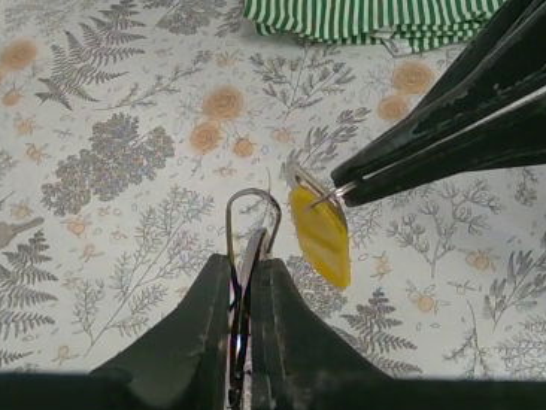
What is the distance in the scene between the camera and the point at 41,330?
0.473 meters

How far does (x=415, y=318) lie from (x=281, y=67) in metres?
0.273

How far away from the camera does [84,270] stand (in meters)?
0.494

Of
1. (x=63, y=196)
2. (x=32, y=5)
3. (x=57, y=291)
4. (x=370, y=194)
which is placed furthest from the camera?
(x=32, y=5)

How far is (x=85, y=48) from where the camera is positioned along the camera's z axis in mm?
606

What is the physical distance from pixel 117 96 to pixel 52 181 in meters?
0.107

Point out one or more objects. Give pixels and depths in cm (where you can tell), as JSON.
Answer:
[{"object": "yellow key", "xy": [319, 233], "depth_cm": 16.5}, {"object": "keyring", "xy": [251, 215]}]

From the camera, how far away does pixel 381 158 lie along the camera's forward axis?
0.468 feet

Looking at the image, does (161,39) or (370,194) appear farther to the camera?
(161,39)

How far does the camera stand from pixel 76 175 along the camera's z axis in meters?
0.537

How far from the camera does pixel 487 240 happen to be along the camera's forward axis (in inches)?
18.91

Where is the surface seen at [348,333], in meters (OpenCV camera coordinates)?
(0.058, 0.100, 0.455)

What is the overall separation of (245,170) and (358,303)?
6.15 inches

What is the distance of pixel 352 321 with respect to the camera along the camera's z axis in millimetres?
459

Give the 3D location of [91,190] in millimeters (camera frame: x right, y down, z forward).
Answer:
(-167, -14, 529)

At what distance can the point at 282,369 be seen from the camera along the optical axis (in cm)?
7.8

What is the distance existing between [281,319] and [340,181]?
0.198ft

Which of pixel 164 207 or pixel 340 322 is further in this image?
pixel 164 207
